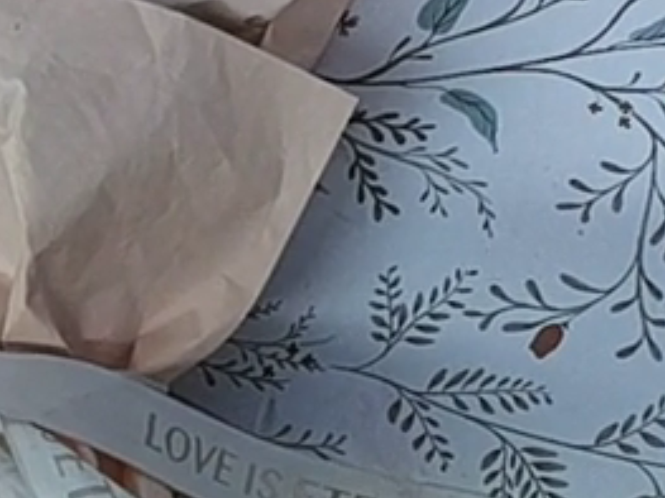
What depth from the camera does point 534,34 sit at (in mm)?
276

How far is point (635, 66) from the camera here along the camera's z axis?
261mm

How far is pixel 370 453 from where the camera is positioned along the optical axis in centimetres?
24.5

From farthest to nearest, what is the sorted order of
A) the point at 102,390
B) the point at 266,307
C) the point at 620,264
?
1. the point at 266,307
2. the point at 620,264
3. the point at 102,390

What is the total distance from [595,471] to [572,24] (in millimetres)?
142

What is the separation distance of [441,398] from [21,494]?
119 mm

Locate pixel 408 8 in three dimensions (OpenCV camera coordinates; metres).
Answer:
(0.028, -0.084, 0.295)

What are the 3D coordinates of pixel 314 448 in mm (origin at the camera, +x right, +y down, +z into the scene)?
(-4, 59, 251)

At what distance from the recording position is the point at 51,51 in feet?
0.635

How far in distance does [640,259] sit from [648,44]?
0.072 meters

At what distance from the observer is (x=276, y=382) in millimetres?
262

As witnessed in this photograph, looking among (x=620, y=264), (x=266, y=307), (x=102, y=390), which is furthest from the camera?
(x=266, y=307)

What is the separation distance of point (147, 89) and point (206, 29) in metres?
0.022

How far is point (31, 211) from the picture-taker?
0.633 ft

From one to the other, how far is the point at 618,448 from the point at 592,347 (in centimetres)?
2.9

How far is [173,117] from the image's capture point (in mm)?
208

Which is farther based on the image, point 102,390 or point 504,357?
point 504,357

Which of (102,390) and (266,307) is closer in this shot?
(102,390)

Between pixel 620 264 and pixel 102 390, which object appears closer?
pixel 102 390

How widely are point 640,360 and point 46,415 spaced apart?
0.518 feet

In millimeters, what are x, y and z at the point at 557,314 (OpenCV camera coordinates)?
(65, 19, 243)

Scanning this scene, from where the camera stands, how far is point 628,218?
0.808 ft

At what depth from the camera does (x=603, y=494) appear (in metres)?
0.222
